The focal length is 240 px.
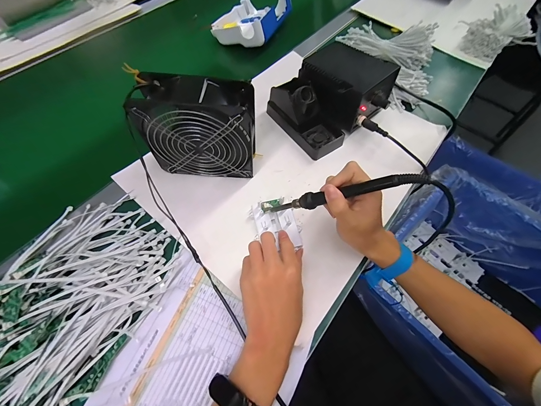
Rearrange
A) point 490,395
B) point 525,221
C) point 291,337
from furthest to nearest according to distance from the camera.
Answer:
point 525,221
point 490,395
point 291,337

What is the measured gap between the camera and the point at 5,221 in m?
0.452

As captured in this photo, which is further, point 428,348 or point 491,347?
point 428,348

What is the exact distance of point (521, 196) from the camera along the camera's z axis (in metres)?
0.936

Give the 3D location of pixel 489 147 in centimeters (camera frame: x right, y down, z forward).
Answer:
(103.8, -26.3, 116.3)

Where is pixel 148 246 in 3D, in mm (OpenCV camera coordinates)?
(-168, 59, 336)

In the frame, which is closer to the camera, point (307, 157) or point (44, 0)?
point (307, 157)

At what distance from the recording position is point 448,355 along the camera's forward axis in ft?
1.431

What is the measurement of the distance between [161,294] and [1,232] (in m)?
0.384

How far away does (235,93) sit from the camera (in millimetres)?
314

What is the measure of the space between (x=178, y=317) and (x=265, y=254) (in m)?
0.141

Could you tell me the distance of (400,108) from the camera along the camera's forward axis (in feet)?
1.635

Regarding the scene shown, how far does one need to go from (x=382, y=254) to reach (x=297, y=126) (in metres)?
0.254

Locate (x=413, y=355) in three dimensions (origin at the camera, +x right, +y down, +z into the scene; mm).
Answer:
(283, 302, 485)

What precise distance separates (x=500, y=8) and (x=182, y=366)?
97.6cm

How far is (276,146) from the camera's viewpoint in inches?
18.16

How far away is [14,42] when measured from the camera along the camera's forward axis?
546 millimetres

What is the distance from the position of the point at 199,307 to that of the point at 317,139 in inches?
13.16

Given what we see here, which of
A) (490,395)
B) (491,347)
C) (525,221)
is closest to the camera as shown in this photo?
(491,347)

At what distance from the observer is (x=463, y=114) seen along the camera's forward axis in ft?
4.446

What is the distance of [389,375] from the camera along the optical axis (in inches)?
18.48

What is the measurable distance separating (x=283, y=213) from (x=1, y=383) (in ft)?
1.213

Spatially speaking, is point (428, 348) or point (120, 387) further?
point (428, 348)
